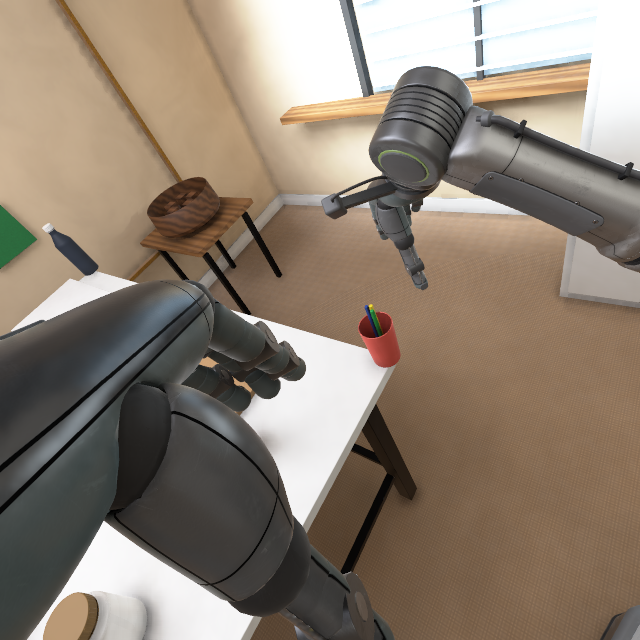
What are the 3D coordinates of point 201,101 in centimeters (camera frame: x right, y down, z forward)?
(-72.7, -134.0, 237.0)

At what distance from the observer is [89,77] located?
6.173ft

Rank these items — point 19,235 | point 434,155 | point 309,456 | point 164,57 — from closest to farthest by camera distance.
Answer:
point 434,155 < point 309,456 < point 19,235 < point 164,57

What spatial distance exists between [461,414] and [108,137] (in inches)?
85.17

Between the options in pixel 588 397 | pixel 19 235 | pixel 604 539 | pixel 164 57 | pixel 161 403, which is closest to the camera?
pixel 161 403

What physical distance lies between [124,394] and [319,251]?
2.477 meters

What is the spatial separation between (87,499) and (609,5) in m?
1.404

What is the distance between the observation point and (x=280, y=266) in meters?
2.554

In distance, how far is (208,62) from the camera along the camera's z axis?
2354 millimetres

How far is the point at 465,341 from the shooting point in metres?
1.702

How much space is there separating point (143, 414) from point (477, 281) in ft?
6.568

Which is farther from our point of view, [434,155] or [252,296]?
[252,296]

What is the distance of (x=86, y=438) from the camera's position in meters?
0.067

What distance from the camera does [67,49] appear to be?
1.790 m

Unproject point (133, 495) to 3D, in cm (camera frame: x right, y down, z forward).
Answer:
(-3.8, 3.6, 7.8)

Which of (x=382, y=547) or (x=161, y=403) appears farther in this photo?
(x=382, y=547)

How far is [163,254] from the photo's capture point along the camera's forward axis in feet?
7.468

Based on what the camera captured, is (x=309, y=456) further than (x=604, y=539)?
No

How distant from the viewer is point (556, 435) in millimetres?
1336

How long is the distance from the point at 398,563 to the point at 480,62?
192.0 cm

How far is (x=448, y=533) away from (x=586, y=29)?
70.81 inches

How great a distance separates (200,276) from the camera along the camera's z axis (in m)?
2.625

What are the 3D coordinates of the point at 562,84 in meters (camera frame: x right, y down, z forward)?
(0.883, -0.857, 1.406)
